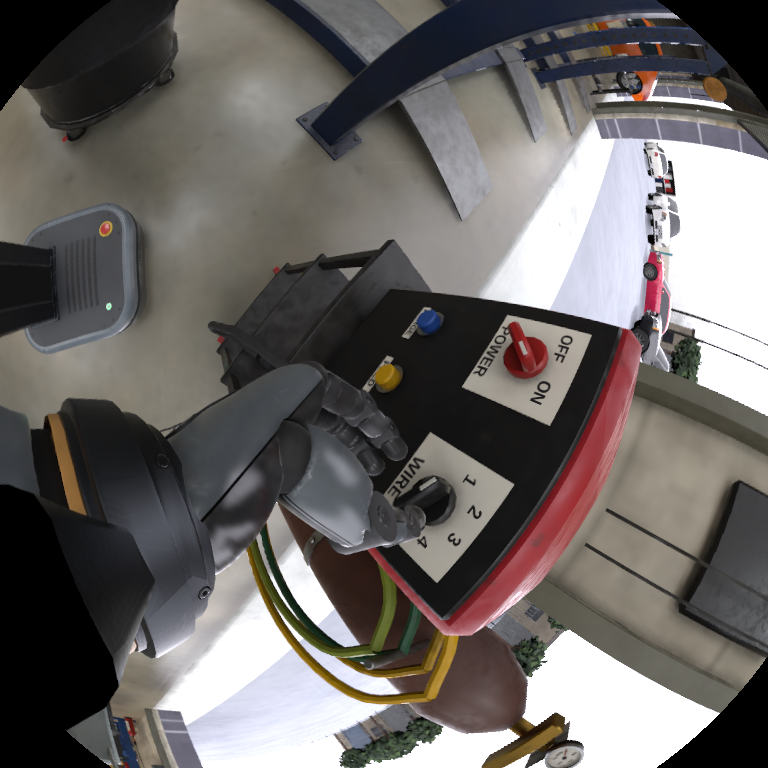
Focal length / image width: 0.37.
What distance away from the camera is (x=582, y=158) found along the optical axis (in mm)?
2252

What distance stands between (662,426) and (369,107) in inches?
61.03

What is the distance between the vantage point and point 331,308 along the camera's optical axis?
41.5cm

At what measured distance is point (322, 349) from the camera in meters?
0.43

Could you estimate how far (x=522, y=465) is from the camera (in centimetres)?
18.0

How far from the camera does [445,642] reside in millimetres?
236

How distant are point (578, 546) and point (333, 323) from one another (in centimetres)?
102.6

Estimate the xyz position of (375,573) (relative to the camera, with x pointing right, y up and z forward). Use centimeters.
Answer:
(-1.7, -36.9, 46.8)

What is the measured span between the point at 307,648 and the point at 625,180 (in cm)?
1073.7

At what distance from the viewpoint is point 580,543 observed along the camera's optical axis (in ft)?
2.30

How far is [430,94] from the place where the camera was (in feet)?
3.01

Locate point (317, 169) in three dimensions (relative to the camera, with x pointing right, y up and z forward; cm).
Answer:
(-28.5, 92.1, 95.3)

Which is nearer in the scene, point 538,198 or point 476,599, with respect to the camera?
point 476,599

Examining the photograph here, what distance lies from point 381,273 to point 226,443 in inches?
16.86

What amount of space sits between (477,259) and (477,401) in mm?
1720

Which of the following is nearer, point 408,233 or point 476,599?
point 476,599

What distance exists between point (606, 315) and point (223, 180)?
5817 millimetres

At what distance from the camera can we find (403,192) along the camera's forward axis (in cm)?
121.3

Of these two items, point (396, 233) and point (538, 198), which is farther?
point (538, 198)

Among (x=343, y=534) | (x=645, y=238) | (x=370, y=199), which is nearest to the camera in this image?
(x=343, y=534)

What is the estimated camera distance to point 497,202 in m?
1.60

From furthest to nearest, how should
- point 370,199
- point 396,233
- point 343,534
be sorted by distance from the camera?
1. point 396,233
2. point 370,199
3. point 343,534

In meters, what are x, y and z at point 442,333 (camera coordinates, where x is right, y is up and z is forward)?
(0.064, 0.056, 0.305)
